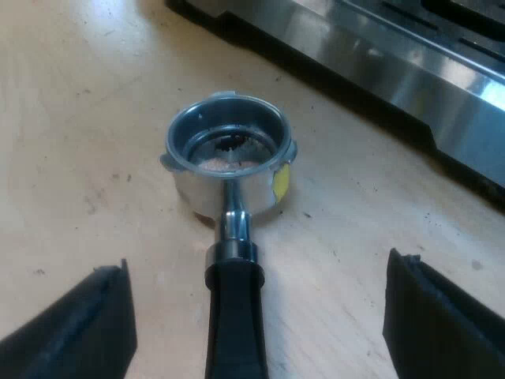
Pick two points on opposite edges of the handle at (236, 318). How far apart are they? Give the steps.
True size ≈ 2.0 cm
Edge pixels: (210, 318), (261, 318)
Apparent size = 261 − 210 = 51 px
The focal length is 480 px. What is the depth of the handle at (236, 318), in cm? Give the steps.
Depth = focal length × true size ÷ apparent size = 480 × 2.0 ÷ 51 = 18.8 cm
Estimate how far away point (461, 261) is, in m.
0.234
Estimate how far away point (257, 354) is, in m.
0.178
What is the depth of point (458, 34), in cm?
25.4
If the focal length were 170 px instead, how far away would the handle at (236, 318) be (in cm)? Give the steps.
Depth = focal length × true size ÷ apparent size = 170 × 2.0 ÷ 51 = 6.7 cm
